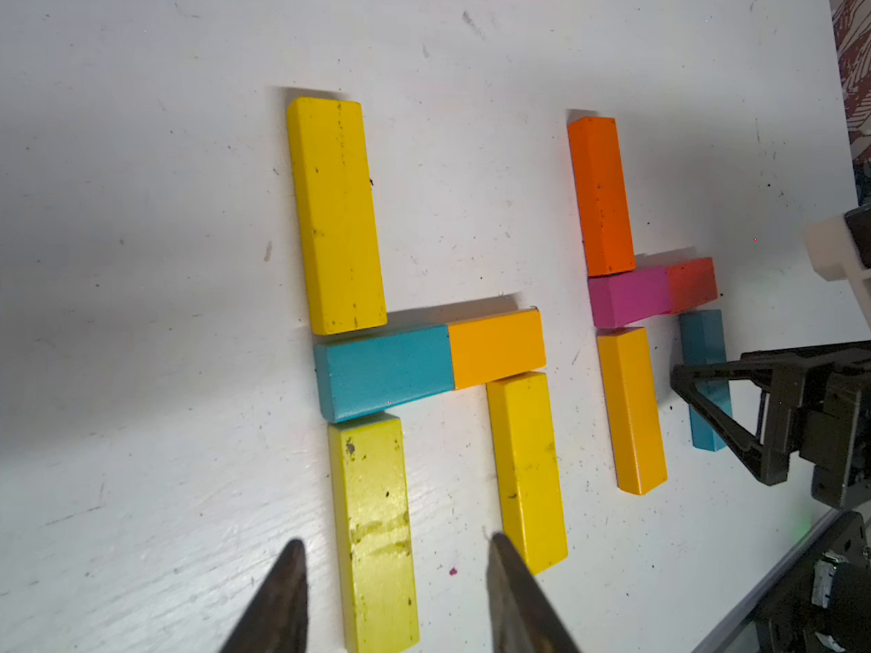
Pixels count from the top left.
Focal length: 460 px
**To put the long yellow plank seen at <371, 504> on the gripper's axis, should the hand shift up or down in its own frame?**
In the tool frame, the vertical direction toward the long yellow plank seen at <371, 504> is down.

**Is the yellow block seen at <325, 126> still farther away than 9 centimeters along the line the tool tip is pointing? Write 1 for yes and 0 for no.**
1

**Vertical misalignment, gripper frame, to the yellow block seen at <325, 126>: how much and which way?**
Jog 6.1 centimeters up.

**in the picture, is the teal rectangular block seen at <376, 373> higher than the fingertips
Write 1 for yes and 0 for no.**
1.

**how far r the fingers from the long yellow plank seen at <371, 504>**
Close to 9.7 centimeters.

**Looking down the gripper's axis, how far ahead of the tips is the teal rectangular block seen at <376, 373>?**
Approximately 9.5 centimeters.

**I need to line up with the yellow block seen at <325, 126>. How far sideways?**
Close to 2.8 centimeters to the left.

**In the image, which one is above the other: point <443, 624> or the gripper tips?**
In the image, the gripper tips are above point <443, 624>.

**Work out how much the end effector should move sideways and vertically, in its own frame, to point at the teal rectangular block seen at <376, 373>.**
To center the teal rectangular block seen at <376, 373> on the tool axis, the gripper moves 0.7 centimeters to the left and 2.6 centimeters down.

